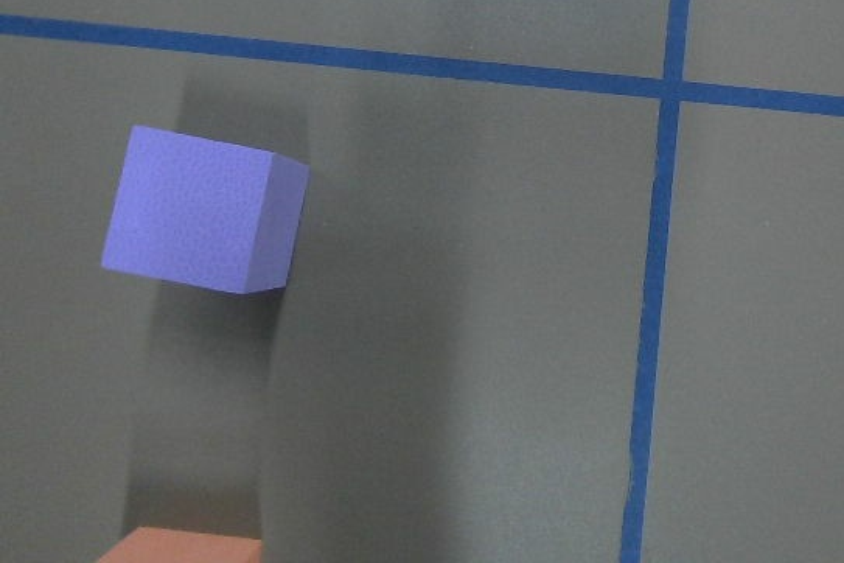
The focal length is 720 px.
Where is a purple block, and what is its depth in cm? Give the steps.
Pixel: (205, 216)
Edge pixels: (116, 195), (296, 232)
Apparent span = sqrt((296 - 116)^2 + (232 - 195)^2) = 184 px
Actual span ≈ 7.9 cm
Depth = focal length * actual span / apparent span = 720 * 7.9 / 184 = 30.9 cm
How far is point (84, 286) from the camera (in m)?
0.35
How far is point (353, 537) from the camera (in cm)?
34.5
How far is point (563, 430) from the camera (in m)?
0.35
